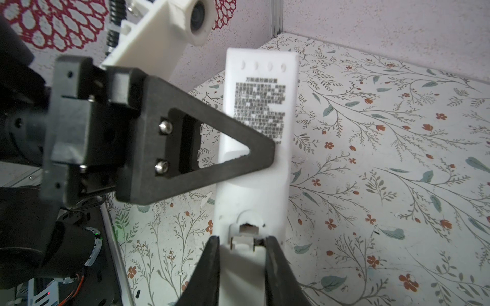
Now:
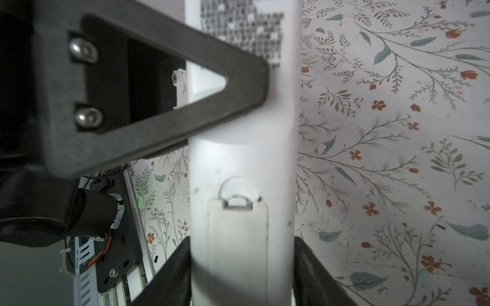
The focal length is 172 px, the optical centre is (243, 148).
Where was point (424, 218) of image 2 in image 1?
[366, 228]
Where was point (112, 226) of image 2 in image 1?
[86, 263]
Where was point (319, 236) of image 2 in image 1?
[294, 250]
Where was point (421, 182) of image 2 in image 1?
[361, 201]
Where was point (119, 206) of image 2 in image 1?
[96, 240]
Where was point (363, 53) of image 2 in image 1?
[315, 108]
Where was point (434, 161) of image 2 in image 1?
[367, 185]
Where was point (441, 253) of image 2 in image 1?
[379, 252]
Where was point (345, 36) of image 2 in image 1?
[302, 95]
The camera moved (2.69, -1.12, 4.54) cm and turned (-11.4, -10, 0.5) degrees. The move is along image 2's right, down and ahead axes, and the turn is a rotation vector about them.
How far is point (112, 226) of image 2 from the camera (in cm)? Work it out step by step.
Match in image 1: (86, 263)
Lens distortion: small, but non-square pixels can throw off triangulation
Depth by eye ≈ 27.2 cm
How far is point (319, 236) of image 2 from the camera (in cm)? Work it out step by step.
Match in image 1: (294, 250)
Lens distortion: small, but non-square pixels can throw off triangulation
Depth by eye ≈ 19.6 cm
